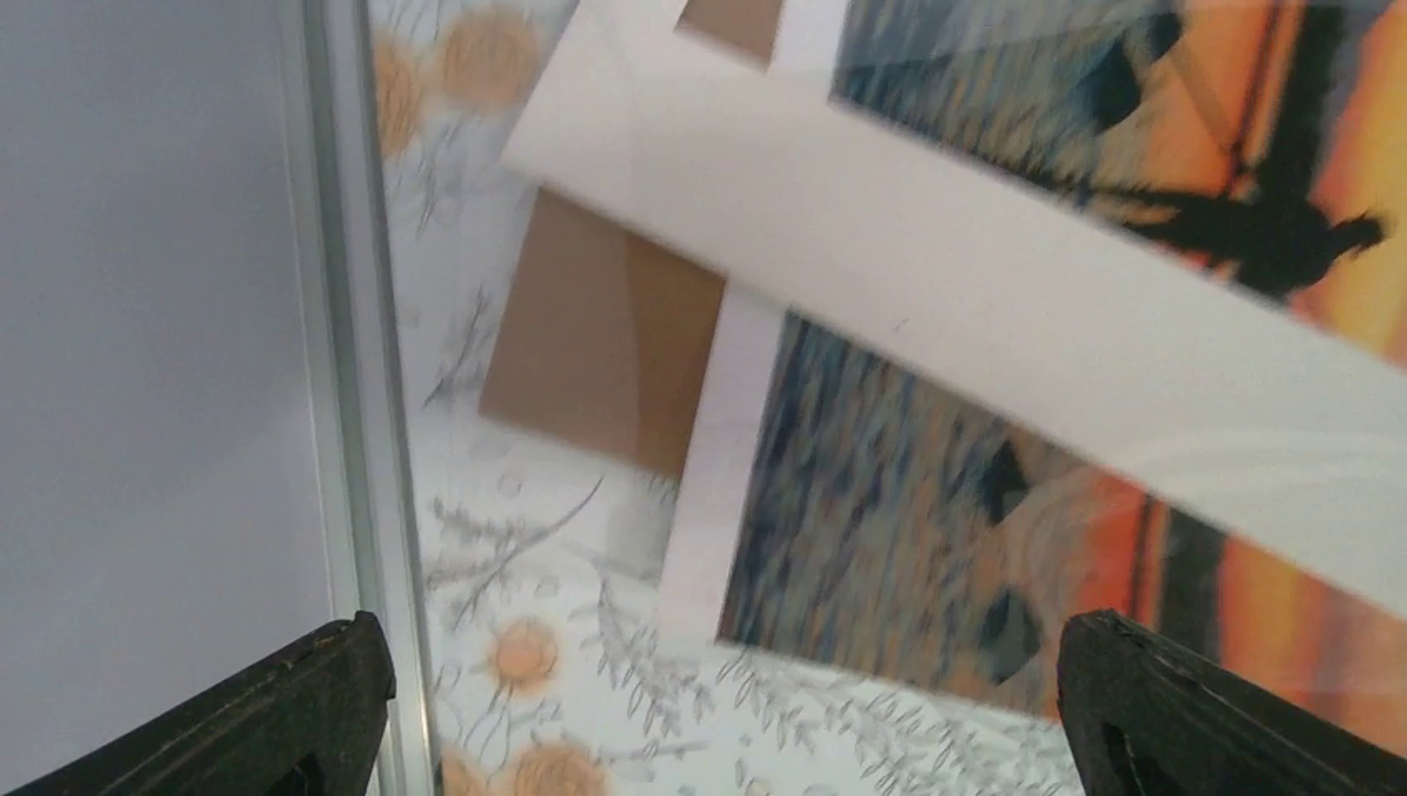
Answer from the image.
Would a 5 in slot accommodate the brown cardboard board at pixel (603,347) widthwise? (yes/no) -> yes
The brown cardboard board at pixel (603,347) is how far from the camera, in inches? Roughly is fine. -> about 7 in
